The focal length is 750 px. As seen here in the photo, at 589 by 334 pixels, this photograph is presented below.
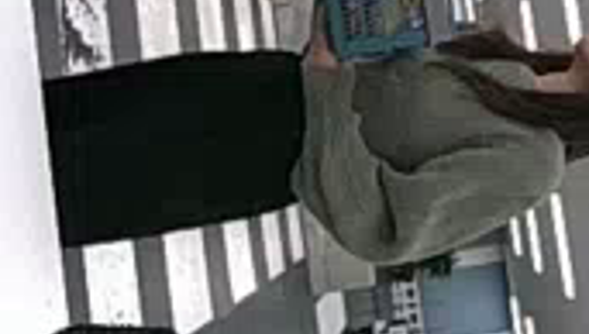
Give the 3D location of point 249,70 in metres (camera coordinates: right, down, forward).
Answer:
(-0.066, -0.155, 1.224)

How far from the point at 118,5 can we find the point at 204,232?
4.136ft

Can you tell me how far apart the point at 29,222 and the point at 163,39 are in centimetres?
299.8

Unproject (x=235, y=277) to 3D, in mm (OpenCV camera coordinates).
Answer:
(-298, 603, 4335)

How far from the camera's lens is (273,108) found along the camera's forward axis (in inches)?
46.79

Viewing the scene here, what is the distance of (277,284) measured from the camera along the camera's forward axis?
5.397 meters

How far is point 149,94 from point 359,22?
377mm

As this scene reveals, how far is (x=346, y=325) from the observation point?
8875 millimetres

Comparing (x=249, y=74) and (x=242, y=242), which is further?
(x=242, y=242)

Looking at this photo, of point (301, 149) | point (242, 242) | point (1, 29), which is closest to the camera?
point (1, 29)

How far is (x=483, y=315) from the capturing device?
959.4cm

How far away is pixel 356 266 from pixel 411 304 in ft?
10.700

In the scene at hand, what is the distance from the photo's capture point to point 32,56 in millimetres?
781

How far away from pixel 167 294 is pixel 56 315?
8.394 feet

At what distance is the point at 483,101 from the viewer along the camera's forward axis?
3.721 ft

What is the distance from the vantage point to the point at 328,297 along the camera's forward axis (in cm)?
764.6

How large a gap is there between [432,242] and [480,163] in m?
0.139

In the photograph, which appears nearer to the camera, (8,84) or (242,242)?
(8,84)

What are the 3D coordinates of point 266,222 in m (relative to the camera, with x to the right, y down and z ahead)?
(-0.162, 0.371, 5.299)

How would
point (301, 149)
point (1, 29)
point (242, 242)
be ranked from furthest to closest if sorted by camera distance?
point (242, 242) → point (301, 149) → point (1, 29)

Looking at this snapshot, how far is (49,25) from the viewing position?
8.434ft

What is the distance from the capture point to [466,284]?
31.701 feet
